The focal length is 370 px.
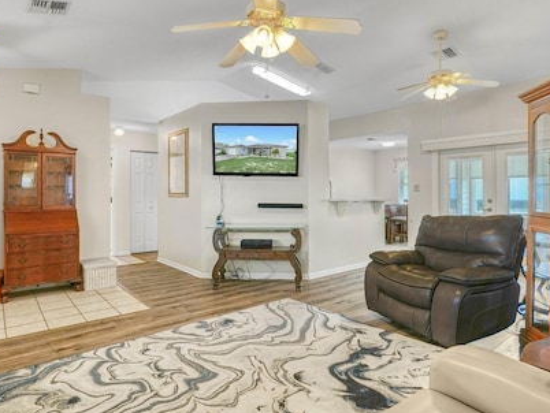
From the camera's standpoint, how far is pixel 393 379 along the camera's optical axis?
2.40m

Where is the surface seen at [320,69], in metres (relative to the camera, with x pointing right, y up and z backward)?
(0.58, 1.76, -4.68)

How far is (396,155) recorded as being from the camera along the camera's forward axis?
390 inches

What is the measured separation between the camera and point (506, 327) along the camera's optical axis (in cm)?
323

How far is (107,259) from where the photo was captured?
4874mm

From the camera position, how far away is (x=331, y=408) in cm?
209

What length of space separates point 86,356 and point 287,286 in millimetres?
2577

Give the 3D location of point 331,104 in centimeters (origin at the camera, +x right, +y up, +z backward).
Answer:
(95, 173, -622)

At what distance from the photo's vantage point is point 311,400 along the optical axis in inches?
85.4

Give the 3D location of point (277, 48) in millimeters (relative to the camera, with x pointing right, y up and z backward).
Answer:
(11, 1036, -2385)

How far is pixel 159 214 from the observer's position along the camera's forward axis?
634cm

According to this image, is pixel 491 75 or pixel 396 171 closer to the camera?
pixel 491 75

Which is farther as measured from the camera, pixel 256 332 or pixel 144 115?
pixel 144 115

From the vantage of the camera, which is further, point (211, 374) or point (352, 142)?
point (352, 142)

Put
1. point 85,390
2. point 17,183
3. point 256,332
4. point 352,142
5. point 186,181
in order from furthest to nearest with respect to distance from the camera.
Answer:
point 352,142, point 186,181, point 17,183, point 256,332, point 85,390

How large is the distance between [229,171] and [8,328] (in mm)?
2975

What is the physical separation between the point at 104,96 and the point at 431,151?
4.92 metres

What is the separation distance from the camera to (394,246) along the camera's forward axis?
26.0 ft

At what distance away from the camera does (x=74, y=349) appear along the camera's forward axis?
2825 mm

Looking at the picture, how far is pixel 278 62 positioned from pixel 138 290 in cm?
335

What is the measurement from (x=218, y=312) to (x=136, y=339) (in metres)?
0.91

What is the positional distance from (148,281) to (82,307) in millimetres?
1213

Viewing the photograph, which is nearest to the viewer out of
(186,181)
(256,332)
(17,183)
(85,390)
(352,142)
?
(85,390)
